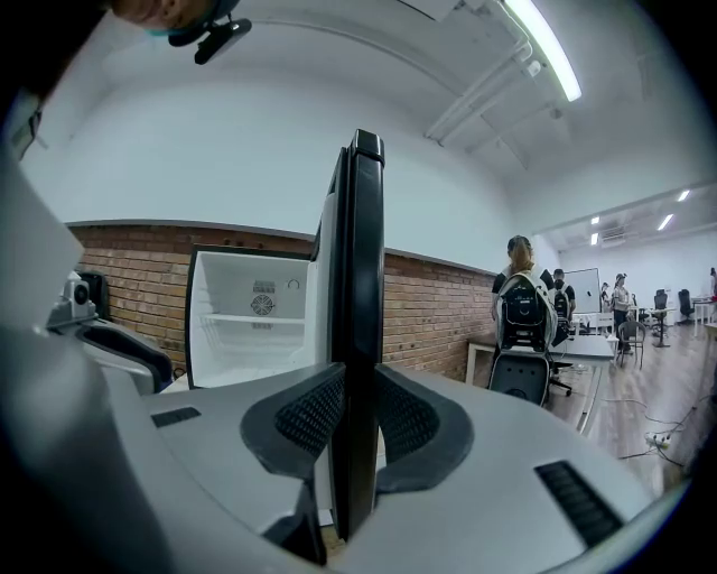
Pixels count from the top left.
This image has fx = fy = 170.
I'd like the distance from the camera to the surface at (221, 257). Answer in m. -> 0.439 metres
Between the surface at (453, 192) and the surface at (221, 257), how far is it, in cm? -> 181.7 centimetres
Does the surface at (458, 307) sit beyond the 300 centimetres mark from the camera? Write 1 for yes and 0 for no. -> 0
